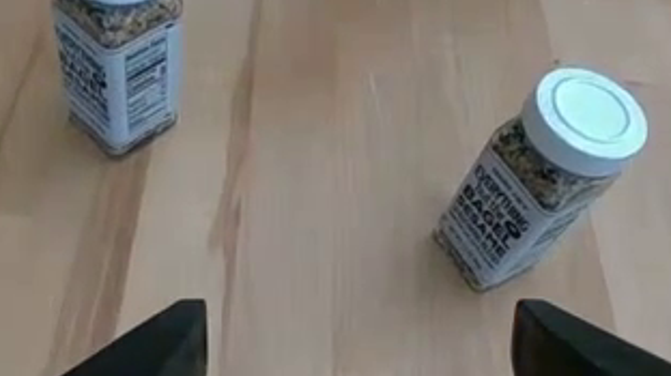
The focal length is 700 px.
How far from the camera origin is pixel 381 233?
0.347m

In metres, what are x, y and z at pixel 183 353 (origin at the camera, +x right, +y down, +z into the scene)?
(-0.019, 0.020, 0.084)

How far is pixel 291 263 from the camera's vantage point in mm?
326

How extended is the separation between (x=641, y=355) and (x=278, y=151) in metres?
0.288

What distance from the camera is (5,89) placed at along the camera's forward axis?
34.6 centimetres

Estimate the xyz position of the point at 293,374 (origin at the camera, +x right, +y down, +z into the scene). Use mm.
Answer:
(-18, 80, 295)

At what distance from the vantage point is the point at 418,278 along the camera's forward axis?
13.26 inches

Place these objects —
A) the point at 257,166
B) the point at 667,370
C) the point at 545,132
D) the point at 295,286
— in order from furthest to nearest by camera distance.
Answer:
the point at 257,166
the point at 295,286
the point at 545,132
the point at 667,370

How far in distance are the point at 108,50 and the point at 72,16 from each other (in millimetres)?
21

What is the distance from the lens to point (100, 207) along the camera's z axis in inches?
12.60

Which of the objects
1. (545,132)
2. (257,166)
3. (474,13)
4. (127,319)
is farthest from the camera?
(474,13)

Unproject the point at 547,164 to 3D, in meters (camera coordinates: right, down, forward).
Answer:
(0.081, -0.009, 0.275)

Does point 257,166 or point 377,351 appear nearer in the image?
point 377,351

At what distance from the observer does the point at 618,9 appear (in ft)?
1.627

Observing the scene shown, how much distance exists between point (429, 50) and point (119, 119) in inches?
7.98

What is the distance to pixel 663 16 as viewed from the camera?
502 millimetres

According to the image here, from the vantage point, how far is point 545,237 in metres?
0.304

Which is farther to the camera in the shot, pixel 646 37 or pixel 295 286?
pixel 646 37

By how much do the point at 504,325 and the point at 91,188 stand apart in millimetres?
206

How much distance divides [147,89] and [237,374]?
0.132 metres

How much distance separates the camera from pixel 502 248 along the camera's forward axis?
1.015 feet

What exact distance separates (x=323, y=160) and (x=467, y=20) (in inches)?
6.21

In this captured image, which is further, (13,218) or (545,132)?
(13,218)
